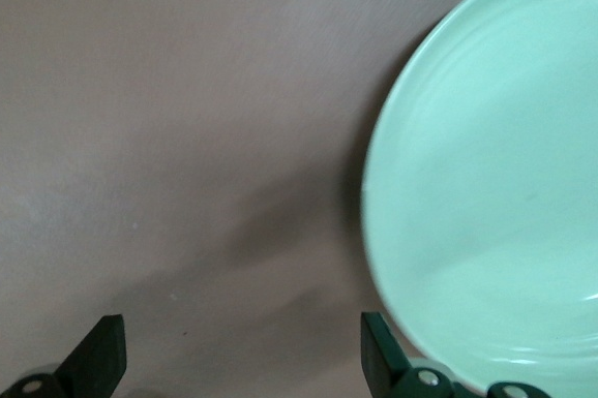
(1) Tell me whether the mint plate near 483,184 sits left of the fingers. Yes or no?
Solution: No.
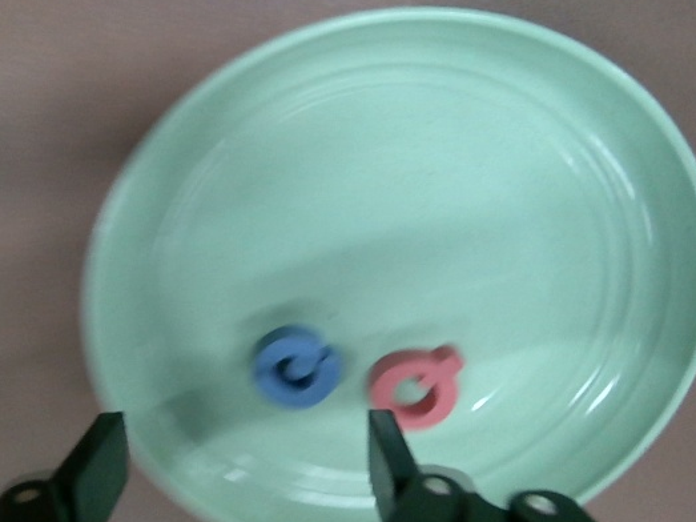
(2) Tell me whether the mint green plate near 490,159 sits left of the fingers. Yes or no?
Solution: No.
